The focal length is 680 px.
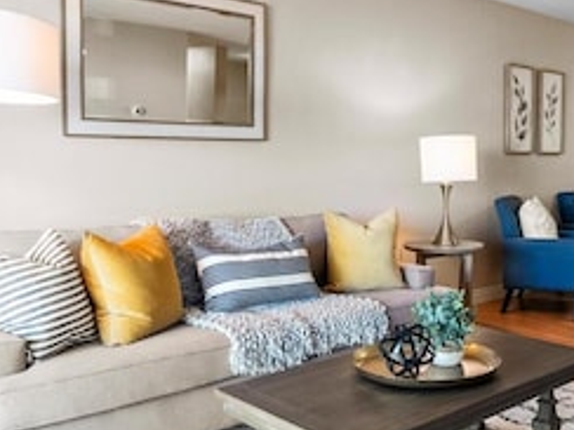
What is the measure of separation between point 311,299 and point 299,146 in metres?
1.17

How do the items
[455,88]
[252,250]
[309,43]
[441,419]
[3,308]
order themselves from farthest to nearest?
[455,88] → [309,43] → [252,250] → [3,308] → [441,419]

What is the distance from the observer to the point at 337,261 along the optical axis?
353cm

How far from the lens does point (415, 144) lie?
15.2 ft

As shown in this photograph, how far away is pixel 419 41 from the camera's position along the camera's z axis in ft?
15.0

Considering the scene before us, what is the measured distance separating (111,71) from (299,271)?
129 cm

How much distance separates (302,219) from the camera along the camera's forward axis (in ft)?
12.2

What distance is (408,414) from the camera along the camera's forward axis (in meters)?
1.86

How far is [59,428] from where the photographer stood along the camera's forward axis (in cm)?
237

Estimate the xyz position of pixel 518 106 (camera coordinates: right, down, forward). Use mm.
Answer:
(1921, -896, 5295)

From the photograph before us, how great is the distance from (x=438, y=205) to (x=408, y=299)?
1.65 meters

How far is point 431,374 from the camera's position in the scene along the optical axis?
6.81 ft

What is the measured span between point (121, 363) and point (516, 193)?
12.7 feet

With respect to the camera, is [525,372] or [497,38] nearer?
[525,372]

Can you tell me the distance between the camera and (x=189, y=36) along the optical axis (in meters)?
3.58

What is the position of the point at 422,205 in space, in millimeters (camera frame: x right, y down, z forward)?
(969, -69, 4688)

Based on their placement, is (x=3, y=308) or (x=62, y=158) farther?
(x=62, y=158)

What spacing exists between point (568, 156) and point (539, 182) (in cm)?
52

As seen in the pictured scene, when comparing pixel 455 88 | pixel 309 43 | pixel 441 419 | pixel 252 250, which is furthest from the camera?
pixel 455 88

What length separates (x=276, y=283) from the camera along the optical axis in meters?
3.12

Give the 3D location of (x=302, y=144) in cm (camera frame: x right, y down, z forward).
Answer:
(12, -42, 405)

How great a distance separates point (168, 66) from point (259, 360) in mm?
1610

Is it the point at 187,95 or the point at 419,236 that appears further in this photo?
the point at 419,236
